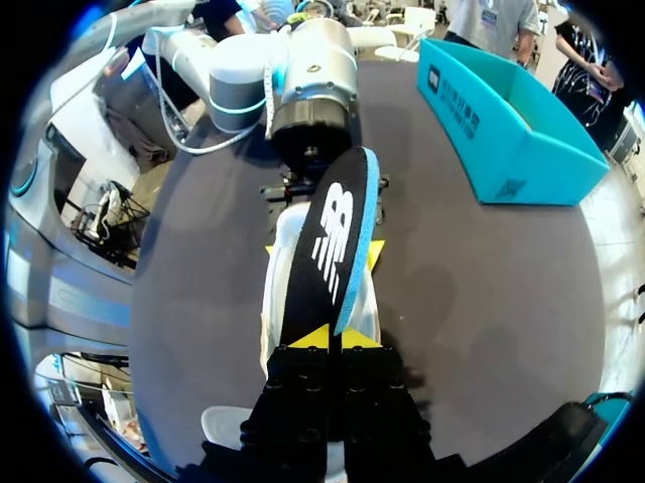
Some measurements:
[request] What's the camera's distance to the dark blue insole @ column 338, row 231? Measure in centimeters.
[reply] around 10.5 cm
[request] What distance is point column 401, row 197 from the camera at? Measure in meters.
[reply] around 0.270 m
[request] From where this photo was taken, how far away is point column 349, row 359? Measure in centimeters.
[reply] around 8.1 cm
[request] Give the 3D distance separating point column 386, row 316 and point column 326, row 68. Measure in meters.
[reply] around 0.285 m
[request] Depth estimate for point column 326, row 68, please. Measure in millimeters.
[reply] around 173 mm
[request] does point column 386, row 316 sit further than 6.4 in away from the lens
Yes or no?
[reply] yes
